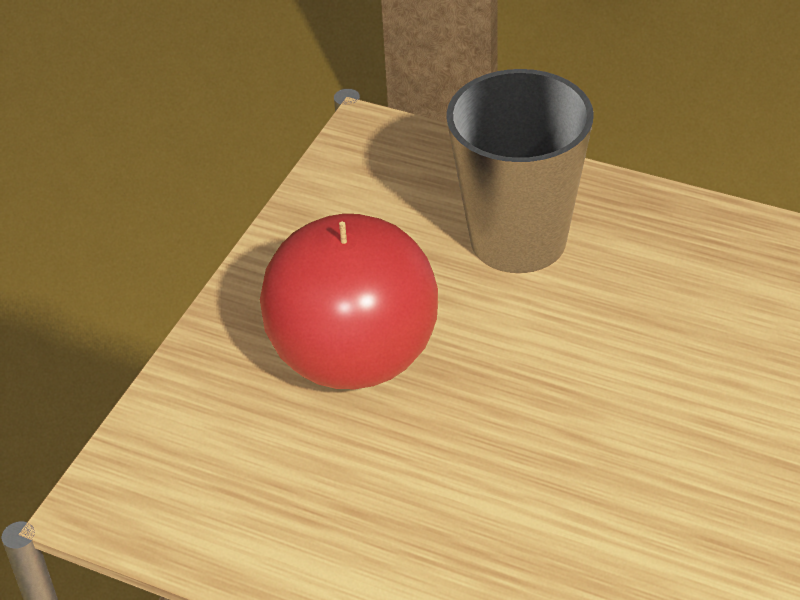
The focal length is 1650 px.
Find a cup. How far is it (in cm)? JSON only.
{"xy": [524, 190], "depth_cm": 72.4}
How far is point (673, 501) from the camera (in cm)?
67.4
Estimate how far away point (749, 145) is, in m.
2.65
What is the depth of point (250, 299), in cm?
76.6
